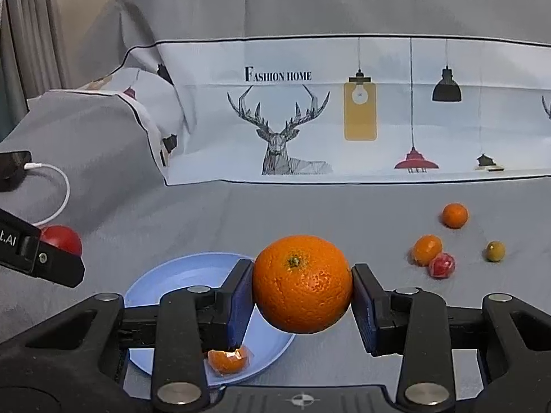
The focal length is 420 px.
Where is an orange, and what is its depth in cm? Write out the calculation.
Position in the image: (303, 284)
Opposite edges: (252, 288), (352, 280)
Size in the image = √((352 − 252)² + (288 − 280)²) = 100 px
Physical size ≈ 3.0 cm
Depth = focal length × physical size ÷ size in the image = 420 × 3.0 ÷ 100 = 12.6 cm
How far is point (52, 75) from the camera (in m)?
0.999
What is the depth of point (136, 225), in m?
0.582
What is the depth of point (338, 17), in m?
0.751
